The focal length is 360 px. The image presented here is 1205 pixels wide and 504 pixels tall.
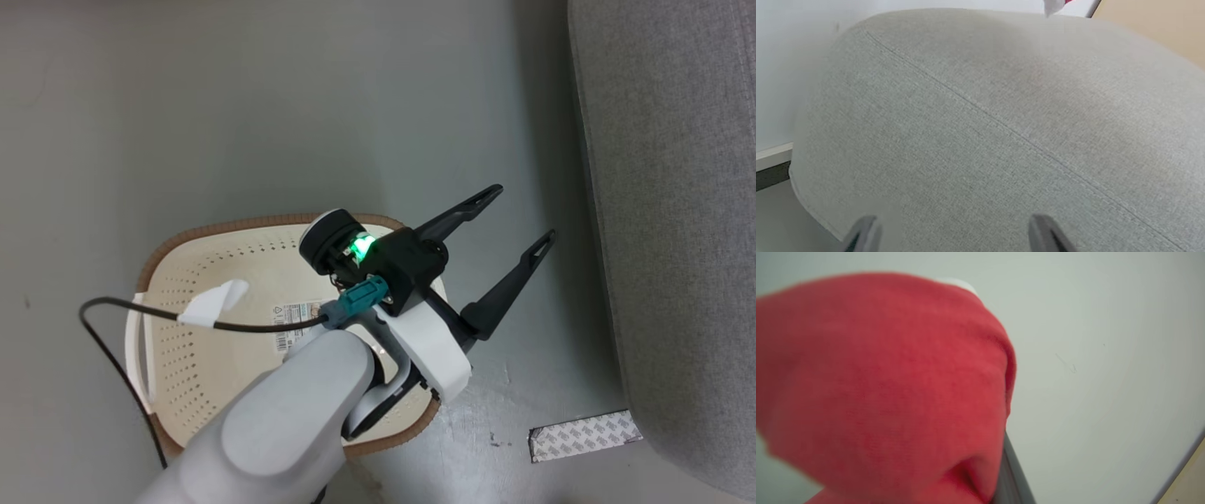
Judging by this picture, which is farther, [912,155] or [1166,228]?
[912,155]

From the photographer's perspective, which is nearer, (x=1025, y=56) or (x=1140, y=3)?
(x=1025, y=56)

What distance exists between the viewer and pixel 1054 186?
29.2 centimetres

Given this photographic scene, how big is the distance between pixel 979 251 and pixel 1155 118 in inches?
8.76

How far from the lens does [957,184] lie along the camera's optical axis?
1.020 feet

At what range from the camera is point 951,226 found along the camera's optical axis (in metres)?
0.316

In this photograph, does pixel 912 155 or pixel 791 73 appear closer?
pixel 912 155

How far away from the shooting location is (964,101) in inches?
12.90

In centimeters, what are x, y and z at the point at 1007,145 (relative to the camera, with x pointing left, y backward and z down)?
(-2.3, -30.8, 1.6)

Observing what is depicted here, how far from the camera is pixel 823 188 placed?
0.389m

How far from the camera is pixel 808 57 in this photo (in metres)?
0.514

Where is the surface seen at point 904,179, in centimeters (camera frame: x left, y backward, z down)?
(7.1, -33.2, 4.9)

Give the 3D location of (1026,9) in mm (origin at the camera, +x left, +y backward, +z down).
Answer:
(-120, -1070, -308)

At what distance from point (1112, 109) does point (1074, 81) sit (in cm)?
4.8

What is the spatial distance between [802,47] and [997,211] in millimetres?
368

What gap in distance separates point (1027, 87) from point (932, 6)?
414 mm

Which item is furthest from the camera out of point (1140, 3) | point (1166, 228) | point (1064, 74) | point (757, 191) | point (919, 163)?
point (1140, 3)

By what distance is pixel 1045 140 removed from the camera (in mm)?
311

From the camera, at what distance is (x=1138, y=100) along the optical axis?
409 mm

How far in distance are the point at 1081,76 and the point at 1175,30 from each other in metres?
1.187

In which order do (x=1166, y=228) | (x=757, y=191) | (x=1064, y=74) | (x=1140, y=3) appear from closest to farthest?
(x=1166, y=228) < (x=1064, y=74) < (x=757, y=191) < (x=1140, y=3)

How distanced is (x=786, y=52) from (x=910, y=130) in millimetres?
263

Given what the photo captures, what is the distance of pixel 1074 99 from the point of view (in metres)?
0.358
